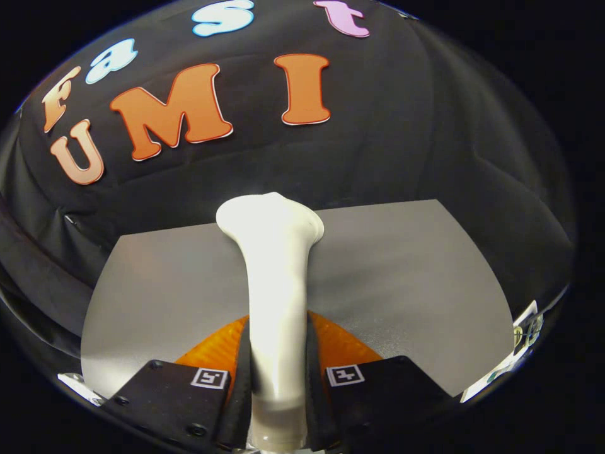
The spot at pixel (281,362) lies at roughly 9.0 cm from the camera.
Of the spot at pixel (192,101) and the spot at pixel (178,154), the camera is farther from the spot at pixel (178,154).
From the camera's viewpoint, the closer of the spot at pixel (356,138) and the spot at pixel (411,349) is the spot at pixel (411,349).
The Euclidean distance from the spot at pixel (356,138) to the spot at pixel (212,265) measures 78.7 cm.
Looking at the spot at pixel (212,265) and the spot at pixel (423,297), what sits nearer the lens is the spot at pixel (423,297).
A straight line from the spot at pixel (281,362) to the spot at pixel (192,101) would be 74.2 cm long.
